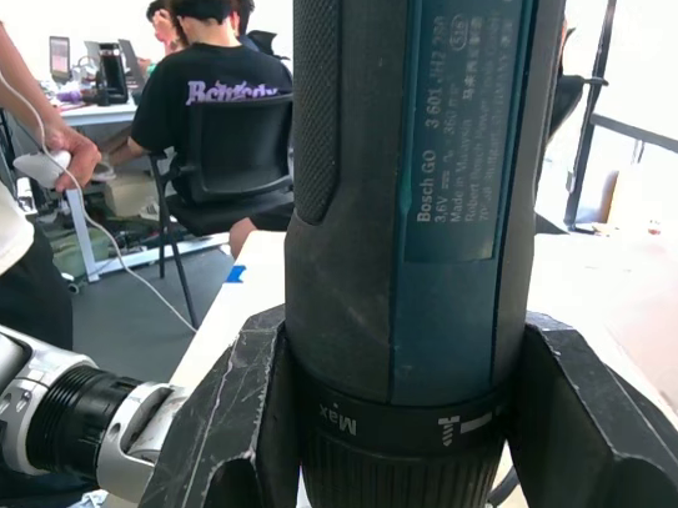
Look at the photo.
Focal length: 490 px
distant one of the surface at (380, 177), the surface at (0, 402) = the surface at (0, 402)
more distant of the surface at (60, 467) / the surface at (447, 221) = the surface at (60, 467)
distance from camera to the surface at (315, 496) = 8.6 centimeters
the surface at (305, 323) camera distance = 7.2 centimeters
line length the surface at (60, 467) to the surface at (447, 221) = 26.5 centimeters
